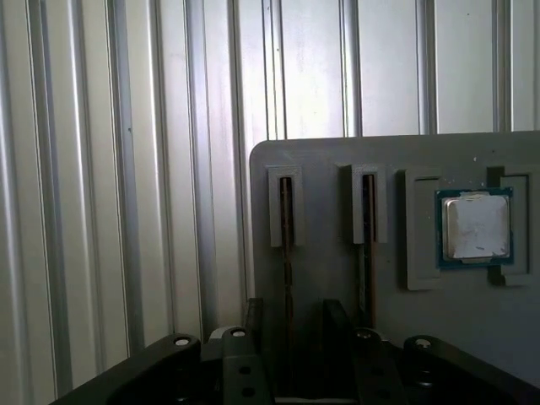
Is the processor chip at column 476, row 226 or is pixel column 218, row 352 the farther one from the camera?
the processor chip at column 476, row 226
